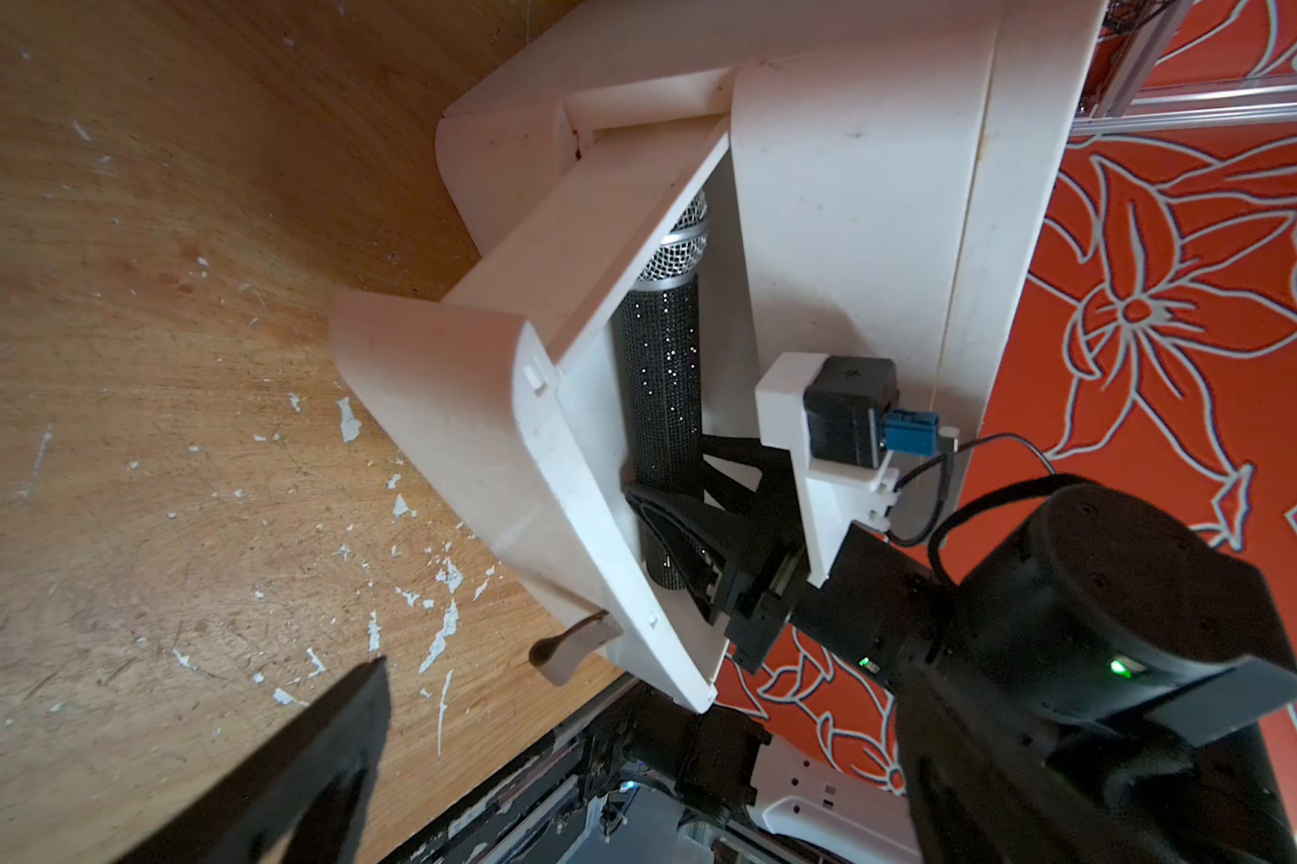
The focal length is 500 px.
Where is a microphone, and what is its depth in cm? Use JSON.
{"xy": [654, 320], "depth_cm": 23.7}
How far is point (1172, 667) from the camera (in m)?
0.151
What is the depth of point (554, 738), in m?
0.428
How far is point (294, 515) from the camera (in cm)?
21.5
